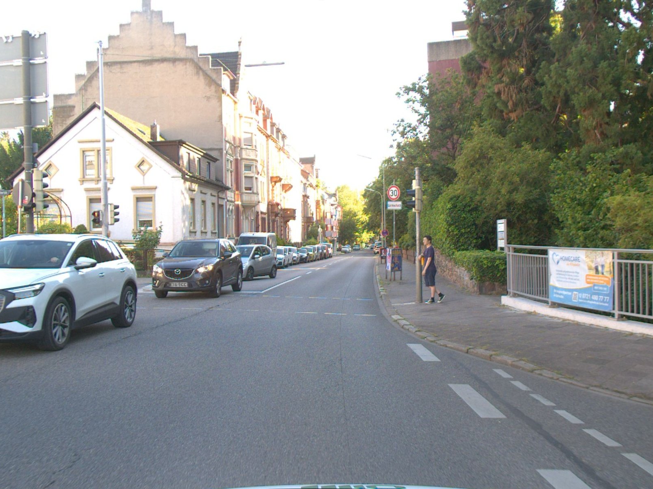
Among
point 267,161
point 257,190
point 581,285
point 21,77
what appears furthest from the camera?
point 267,161

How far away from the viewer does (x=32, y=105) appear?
18.0 m

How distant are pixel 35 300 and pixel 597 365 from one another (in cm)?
738

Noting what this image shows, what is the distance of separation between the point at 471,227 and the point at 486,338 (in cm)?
1217

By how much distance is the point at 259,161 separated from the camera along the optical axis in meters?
68.8

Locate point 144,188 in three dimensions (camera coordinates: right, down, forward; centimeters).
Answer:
(-1145, -337, 4126)

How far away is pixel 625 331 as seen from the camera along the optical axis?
35.4 ft

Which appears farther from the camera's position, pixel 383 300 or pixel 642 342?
pixel 383 300

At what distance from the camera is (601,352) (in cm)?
914

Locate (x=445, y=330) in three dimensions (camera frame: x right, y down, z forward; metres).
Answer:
(2.11, 1.45, 11.71)

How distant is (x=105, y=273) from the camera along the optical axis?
10810mm

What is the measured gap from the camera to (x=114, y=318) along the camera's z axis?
11814mm

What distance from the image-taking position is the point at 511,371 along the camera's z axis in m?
8.41

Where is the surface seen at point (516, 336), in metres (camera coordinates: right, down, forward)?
(3.05, 1.41, 10.66)

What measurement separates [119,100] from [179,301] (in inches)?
1582

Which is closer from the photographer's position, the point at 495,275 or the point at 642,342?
the point at 642,342

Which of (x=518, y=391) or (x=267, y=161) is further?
(x=267, y=161)

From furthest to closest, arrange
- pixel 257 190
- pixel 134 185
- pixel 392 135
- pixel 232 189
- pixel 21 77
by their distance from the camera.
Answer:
pixel 257 190, pixel 232 189, pixel 134 185, pixel 392 135, pixel 21 77

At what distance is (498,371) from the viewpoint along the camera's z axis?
8.39 metres

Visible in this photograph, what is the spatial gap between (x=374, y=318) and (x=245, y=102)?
49331 millimetres

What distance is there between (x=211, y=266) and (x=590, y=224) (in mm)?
10046

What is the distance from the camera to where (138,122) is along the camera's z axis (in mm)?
53140

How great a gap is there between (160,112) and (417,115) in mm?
24994
